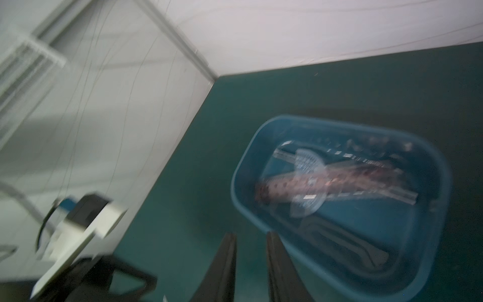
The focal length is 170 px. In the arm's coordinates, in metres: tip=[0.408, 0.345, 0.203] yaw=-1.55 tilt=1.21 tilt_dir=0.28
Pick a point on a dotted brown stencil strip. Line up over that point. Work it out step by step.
Dotted brown stencil strip: pixel (314, 183)
Going straight down, the gripper lands at: (314, 268)
Offset right in the image ≈ 0.012 m
Offset up in the image ≈ 0.110 m
Image right, in the arm's axes = (cos(yaw), sin(yaw)) = (cos(-1.55), sin(-1.55)) = (0.021, -1.000)
Image up, in the arm's axes = (-sin(yaw), cos(yaw)) = (1.000, 0.021)
Move = offset right × image right + offset up × image up = 0.012 × (0.021, -1.000) + 0.110 × (1.000, 0.021) = (0.110, -0.010) m
New position = tip + move = (0.408, 0.345) + (0.110, -0.010) = (0.518, 0.335) m
Length of the move = √(0.110² + (-0.010)²) = 0.110 m
Lined up to begin with (within 0.02 m)? 0.110 ≥ 0.02, so no
